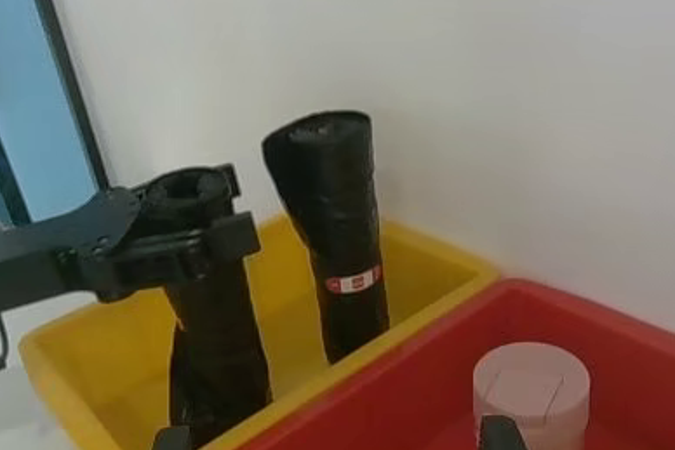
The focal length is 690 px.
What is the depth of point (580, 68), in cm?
31.0
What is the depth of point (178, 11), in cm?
55.7
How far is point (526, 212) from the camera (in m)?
0.370
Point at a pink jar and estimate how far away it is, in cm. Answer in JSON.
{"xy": [529, 393], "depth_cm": 28.7}
